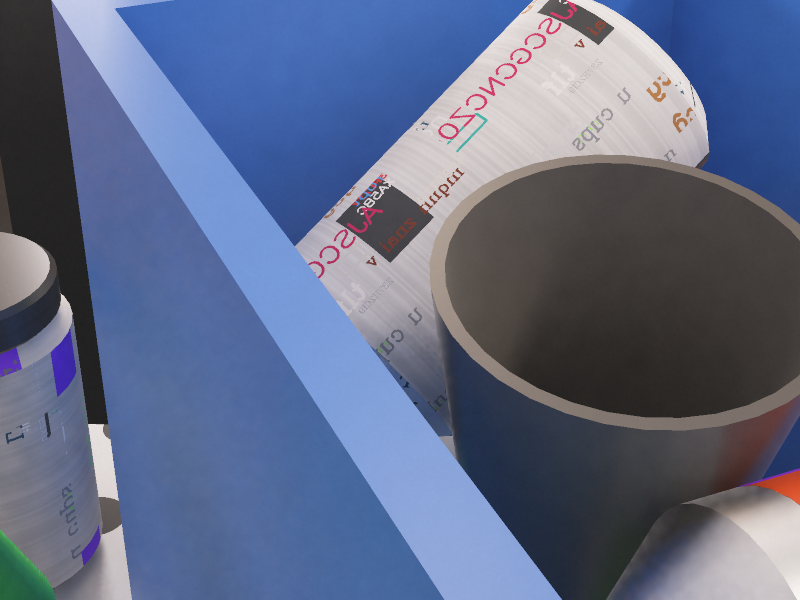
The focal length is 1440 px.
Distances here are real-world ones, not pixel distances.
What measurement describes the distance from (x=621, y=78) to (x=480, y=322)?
74 millimetres

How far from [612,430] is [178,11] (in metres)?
0.19

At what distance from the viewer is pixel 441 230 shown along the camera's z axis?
290 millimetres

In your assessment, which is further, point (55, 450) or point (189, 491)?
point (55, 450)

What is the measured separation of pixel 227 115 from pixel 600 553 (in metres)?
0.18

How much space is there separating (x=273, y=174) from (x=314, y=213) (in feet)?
0.06

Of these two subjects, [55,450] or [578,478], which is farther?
[55,450]

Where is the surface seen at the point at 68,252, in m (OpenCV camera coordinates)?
(-0.205, -0.029, 0.892)

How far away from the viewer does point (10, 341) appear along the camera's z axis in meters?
0.45

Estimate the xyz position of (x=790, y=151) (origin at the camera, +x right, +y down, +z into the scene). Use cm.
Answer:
(11.0, -4.2, 40.6)

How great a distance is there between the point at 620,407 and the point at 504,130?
0.07m

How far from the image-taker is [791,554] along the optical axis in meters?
0.24

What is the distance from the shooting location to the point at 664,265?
1.049ft

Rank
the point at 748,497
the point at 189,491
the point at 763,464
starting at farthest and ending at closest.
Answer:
the point at 189,491 → the point at 763,464 → the point at 748,497

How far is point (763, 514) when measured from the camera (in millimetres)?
246

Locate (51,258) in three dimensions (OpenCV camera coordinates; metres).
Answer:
(-0.115, -0.014, 0.478)

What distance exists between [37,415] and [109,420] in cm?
3.2

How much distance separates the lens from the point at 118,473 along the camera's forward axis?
456mm

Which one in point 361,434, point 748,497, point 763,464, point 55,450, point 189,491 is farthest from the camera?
point 55,450

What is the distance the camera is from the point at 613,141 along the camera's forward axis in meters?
0.34

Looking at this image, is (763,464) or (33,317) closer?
(763,464)

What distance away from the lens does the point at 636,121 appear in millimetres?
344

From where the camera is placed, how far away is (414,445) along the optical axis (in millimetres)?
212
